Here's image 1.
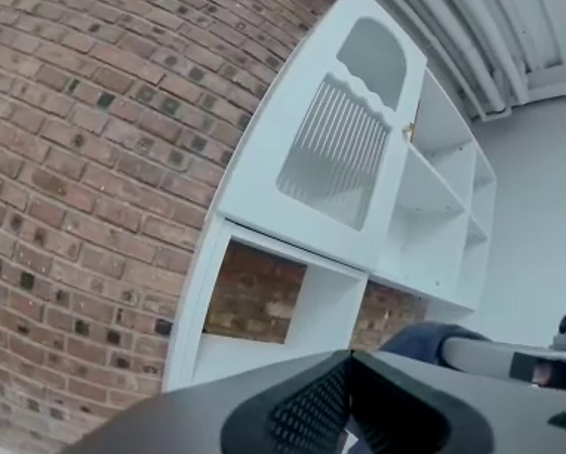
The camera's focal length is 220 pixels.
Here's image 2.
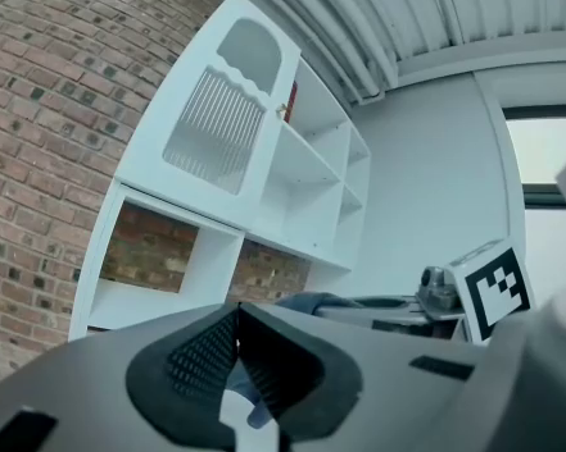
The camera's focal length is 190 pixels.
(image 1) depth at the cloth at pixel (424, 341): 5.6 inches
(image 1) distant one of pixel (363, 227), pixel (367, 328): pixel (367, 328)
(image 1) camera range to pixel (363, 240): 15.2 inches
